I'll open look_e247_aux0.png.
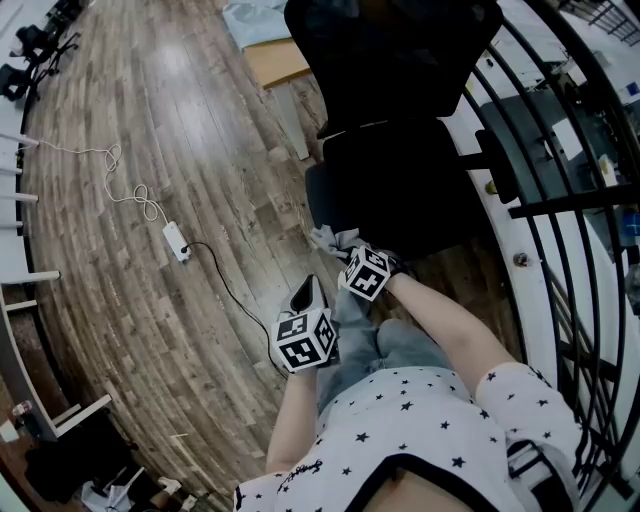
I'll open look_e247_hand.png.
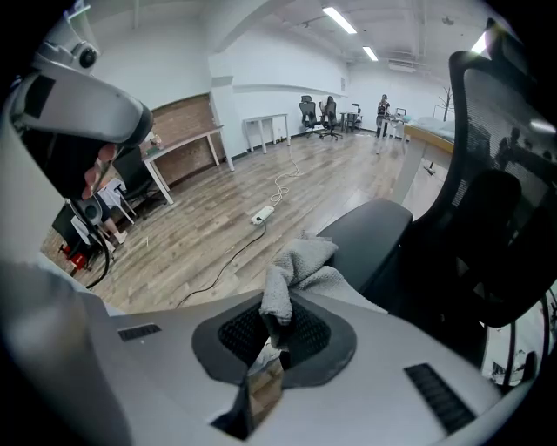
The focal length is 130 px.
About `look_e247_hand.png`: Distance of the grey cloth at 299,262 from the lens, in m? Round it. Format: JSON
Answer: {"value_m": 0.1}
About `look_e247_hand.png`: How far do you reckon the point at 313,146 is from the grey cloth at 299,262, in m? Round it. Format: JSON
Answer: {"value_m": 3.2}
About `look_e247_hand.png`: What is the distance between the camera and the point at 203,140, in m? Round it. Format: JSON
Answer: {"value_m": 2.0}
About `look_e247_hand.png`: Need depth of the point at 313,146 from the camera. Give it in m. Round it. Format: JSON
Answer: {"value_m": 2.6}
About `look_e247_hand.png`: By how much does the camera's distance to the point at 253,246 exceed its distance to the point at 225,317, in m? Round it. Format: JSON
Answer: {"value_m": 0.9}
